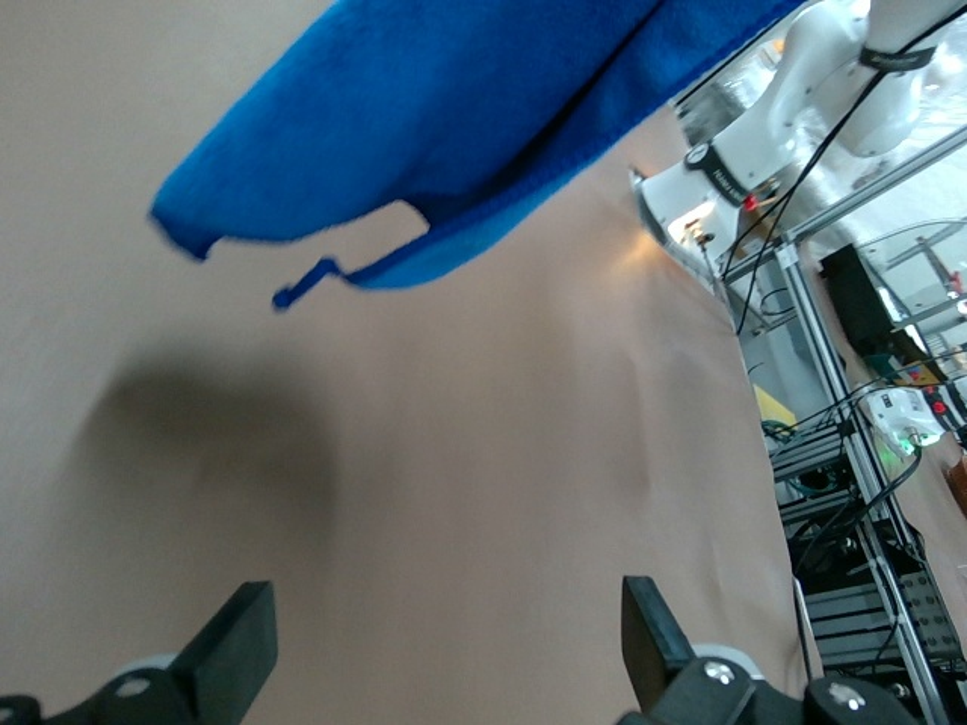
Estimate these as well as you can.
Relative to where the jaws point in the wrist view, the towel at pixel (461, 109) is 16.9 cm up.
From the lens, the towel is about 26.0 cm away.
